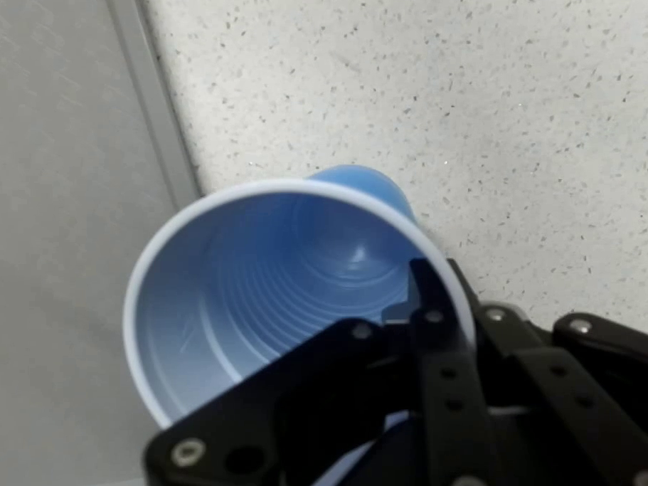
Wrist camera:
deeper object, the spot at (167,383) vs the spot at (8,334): The spot at (8,334).
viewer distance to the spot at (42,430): 33.7 centimeters.
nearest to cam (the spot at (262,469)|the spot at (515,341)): The spot at (262,469).
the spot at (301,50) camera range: 25.6 centimeters.
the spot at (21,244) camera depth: 29.5 centimeters.
